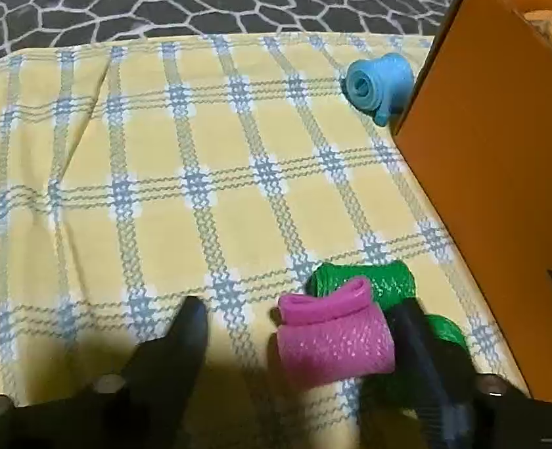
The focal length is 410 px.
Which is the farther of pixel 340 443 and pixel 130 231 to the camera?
pixel 130 231

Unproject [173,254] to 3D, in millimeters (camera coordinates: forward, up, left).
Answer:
(135, -10, 35)

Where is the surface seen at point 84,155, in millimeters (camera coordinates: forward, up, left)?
(148, 27, 77)

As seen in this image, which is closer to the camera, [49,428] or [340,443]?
[49,428]

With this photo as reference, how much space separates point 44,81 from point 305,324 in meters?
0.16

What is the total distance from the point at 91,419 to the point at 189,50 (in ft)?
0.59

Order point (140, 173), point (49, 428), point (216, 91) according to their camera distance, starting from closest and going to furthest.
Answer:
1. point (49, 428)
2. point (140, 173)
3. point (216, 91)

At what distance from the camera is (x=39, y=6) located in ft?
0.66

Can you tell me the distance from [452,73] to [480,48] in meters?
0.02

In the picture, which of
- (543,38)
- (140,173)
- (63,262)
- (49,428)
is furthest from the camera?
(140,173)

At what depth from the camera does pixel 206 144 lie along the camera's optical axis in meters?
0.16

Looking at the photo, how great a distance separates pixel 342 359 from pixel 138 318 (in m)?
0.06

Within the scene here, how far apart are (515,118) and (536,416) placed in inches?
3.76

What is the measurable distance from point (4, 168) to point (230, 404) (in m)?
0.12

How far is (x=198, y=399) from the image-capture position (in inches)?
4.42

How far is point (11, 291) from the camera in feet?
0.37

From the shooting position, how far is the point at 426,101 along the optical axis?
158 mm

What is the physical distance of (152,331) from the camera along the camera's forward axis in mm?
120

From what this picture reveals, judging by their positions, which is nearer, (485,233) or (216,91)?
(485,233)

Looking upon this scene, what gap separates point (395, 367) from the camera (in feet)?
0.35

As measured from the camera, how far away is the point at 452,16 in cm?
13.1

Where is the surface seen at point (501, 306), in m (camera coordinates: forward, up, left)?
(0.139, -0.033, -0.087)

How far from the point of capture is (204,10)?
0.22 metres
